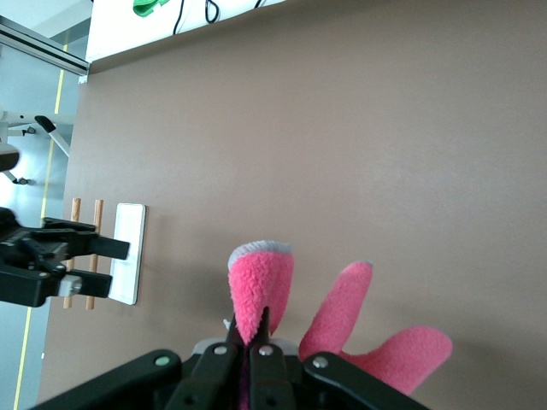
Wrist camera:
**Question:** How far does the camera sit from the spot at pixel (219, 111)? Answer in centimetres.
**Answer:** 67.9 cm

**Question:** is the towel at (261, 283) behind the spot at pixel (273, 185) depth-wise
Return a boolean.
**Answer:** false

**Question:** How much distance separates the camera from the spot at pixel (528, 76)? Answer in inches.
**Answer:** 15.9 in

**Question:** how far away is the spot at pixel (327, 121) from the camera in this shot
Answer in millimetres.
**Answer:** 544 mm

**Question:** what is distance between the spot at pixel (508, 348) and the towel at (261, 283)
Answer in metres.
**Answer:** 0.379 m

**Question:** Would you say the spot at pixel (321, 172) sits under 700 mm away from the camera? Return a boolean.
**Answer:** true

